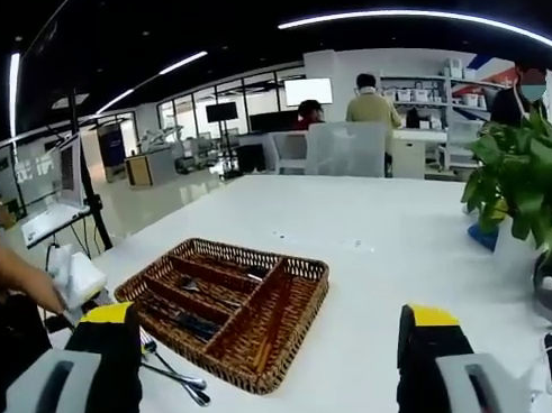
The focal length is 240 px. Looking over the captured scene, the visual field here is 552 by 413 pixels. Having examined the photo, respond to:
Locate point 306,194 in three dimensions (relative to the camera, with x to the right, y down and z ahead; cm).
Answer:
(12.0, -4.6, 92.9)

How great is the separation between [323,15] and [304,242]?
153.01 inches

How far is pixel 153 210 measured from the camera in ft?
10.78

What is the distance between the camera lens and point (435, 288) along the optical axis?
37.1 centimetres

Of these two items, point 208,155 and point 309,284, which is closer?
point 309,284

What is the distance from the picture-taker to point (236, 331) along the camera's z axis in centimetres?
32.3

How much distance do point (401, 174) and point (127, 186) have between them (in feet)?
18.80

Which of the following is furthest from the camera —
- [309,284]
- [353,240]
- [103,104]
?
[103,104]

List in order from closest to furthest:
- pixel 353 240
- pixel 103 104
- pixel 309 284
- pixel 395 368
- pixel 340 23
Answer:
pixel 395 368, pixel 309 284, pixel 353 240, pixel 340 23, pixel 103 104

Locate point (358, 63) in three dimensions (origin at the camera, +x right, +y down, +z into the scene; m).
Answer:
(1.916, -3.267, 4.491)

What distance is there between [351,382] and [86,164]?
3.262 feet

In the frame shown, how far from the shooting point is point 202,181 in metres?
4.66

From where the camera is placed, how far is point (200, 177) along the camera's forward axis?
492.8 cm

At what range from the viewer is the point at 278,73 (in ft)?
17.73

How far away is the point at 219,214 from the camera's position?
0.83m

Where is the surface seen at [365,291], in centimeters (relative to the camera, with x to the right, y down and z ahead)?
(17.5, 16.4, 41.5)

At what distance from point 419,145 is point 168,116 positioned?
19.751ft

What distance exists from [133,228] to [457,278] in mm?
3271

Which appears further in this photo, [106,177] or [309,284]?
[106,177]

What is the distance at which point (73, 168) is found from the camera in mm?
581

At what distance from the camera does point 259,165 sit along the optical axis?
4.81 meters

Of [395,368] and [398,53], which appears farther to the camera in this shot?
[398,53]

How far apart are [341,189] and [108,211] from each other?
13.425ft
